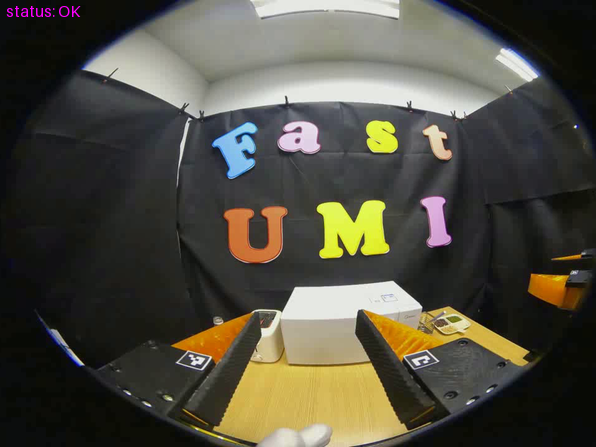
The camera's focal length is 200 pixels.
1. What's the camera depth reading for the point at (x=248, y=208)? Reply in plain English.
35.9 inches or so.
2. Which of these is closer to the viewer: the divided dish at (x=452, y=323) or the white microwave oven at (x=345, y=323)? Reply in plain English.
The nearer one is the white microwave oven.
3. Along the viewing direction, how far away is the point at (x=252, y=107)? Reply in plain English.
38.3 inches or so.
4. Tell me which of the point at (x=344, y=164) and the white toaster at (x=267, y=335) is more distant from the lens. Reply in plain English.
The point at (x=344, y=164) is more distant.
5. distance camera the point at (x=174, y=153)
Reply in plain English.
Close to 32.3 inches.
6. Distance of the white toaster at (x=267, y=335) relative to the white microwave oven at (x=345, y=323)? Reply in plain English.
Roughly 9.2 inches in a straight line.
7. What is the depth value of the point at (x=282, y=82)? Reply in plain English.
Looks like 38.8 inches.
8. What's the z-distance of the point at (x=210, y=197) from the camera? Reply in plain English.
Maybe 35.7 inches.
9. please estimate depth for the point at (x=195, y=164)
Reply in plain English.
It's 35.6 inches away.
